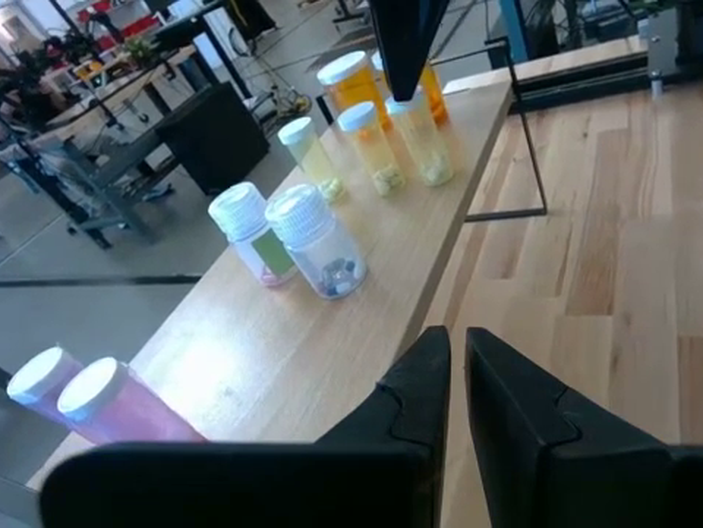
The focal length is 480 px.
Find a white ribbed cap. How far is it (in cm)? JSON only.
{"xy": [236, 207], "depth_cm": 27.8}
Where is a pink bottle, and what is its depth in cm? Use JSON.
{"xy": [110, 404], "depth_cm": 18.5}
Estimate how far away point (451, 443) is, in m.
0.345
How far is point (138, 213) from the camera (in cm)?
340.2
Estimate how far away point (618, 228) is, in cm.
43.6
